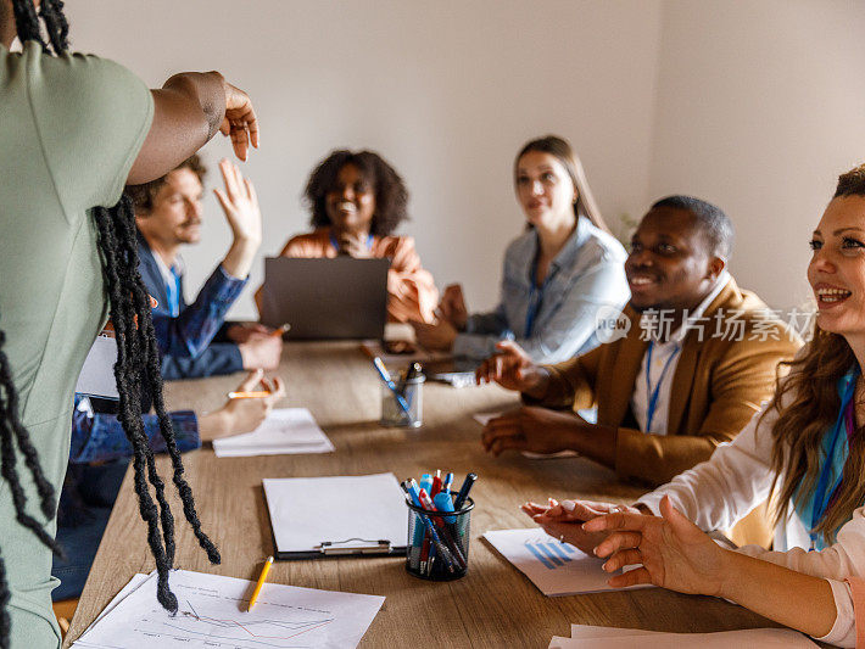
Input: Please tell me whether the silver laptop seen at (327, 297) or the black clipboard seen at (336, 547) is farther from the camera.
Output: the silver laptop
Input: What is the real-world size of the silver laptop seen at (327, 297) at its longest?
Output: about 32 cm
